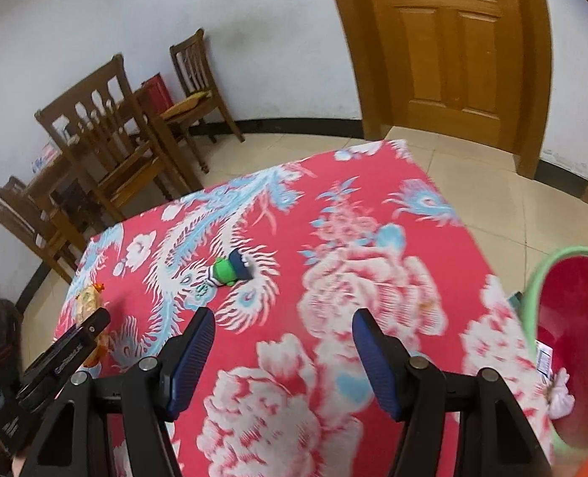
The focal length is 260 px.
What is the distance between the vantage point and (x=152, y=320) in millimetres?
236

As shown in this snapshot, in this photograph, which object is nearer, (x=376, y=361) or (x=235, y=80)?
(x=376, y=361)

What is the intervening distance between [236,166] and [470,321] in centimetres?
160.7

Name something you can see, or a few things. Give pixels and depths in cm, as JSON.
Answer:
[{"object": "packet", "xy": [88, 299], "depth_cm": 20.6}]

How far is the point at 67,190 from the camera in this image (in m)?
1.466

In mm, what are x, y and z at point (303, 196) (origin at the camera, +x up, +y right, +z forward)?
(49, 12, 300)

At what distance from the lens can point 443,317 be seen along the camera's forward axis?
165 mm

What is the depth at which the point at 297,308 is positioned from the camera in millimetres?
207

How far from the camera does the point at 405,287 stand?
191 mm

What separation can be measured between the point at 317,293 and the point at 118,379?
16.8cm

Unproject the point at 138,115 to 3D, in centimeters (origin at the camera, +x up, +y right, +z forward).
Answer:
(53.6, -66.1, 87.3)

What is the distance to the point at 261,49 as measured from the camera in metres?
1.236

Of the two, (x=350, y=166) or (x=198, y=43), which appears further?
(x=198, y=43)

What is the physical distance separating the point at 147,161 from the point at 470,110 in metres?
1.669

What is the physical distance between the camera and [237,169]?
5.117 feet

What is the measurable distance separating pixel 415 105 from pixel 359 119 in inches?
13.78

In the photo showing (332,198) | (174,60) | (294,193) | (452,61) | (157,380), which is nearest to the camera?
(157,380)

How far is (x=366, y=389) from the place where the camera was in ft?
0.489
